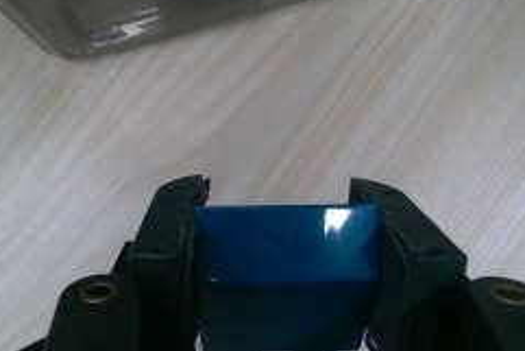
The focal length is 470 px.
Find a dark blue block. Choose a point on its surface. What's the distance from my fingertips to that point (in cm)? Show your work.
Where the fingertips would meet: pixel (277, 225), depth ~ 11.4 cm
Dark blue block: pixel (286, 258), depth ~ 8.7 cm
Forward = object depth - fingertip depth = 8.7 - 11.4 = -2.7 cm
Right of the fingertips ~ 0.0 cm
Down from the fingertips ~ 0.4 cm
Distance = sqrt(forward**2 + right**2 + down**2) = sqrt((-2.7)**2 + 0.0**2 + 0.4**2) = 2.7 cm
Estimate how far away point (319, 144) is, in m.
0.19
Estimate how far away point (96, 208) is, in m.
0.19
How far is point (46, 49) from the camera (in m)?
0.20
